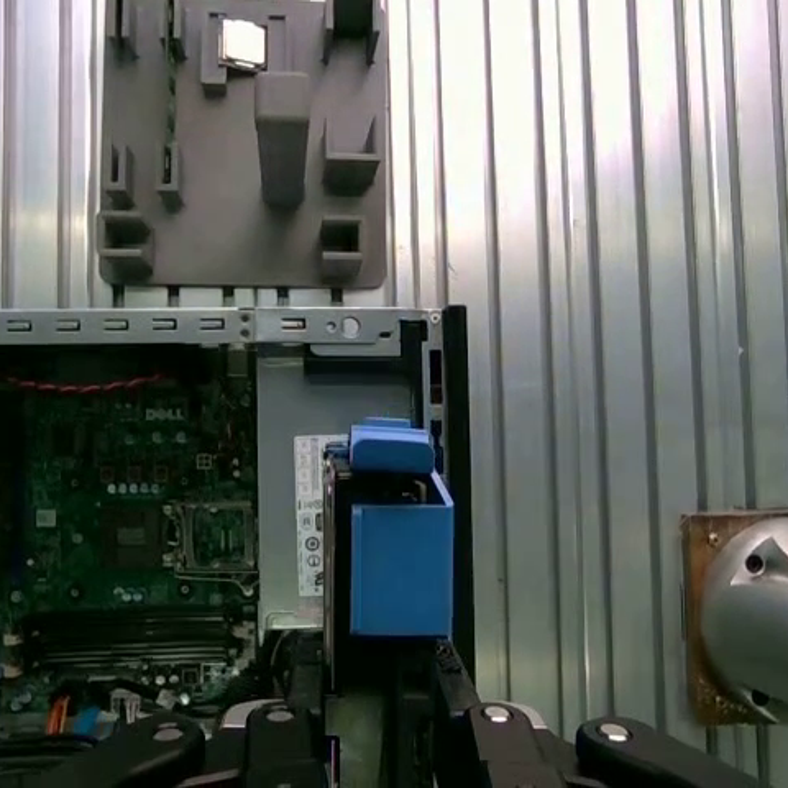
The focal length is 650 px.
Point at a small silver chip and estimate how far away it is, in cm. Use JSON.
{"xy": [243, 40], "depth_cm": 46.7}
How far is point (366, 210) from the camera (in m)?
0.481
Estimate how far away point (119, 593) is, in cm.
44.2
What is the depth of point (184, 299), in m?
0.469
